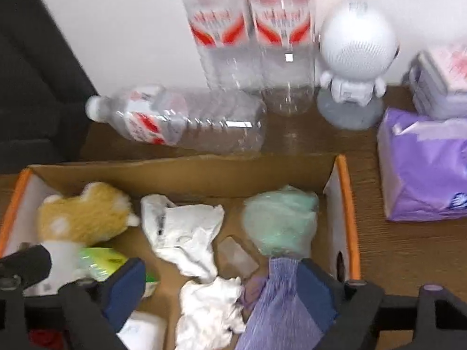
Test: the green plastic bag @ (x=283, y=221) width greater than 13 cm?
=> no
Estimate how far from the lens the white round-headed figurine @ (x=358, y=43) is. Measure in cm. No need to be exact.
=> 29
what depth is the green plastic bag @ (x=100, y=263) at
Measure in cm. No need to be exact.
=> 29
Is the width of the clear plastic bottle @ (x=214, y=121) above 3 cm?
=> yes
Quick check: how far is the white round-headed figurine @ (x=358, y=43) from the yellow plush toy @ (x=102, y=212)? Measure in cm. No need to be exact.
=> 29
